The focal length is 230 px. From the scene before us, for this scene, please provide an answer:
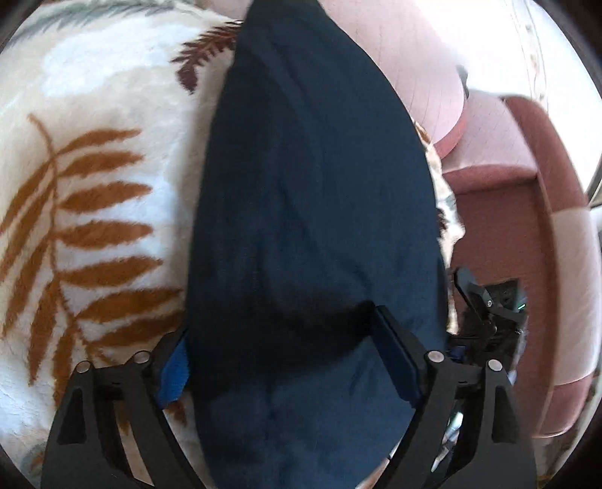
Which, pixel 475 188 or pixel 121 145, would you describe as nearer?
pixel 121 145

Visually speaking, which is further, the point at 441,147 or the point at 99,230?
the point at 441,147

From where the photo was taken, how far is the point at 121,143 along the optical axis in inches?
3.36

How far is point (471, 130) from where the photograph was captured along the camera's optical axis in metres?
0.369

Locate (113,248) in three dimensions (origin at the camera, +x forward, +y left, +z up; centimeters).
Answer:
(8.3, 8.0, -0.1)

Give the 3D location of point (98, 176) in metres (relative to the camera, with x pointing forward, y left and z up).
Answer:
(0.078, 0.091, 0.033)

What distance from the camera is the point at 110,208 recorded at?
3.25 inches

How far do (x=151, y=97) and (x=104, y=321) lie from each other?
120 mm

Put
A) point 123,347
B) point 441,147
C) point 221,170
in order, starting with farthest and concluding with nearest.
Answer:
point 441,147 > point 221,170 > point 123,347

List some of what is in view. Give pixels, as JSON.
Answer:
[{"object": "pink cushion", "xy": [406, 68]}, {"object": "dark navy garment", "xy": [312, 211]}]

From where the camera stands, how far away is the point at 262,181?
110 mm

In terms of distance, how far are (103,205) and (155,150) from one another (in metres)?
0.040

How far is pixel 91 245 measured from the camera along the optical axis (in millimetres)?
75

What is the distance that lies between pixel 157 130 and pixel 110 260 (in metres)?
0.071

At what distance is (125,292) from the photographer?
8.4 cm

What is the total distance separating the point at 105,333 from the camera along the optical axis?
7.4 centimetres

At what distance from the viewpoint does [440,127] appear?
305 millimetres

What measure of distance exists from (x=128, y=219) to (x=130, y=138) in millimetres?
44
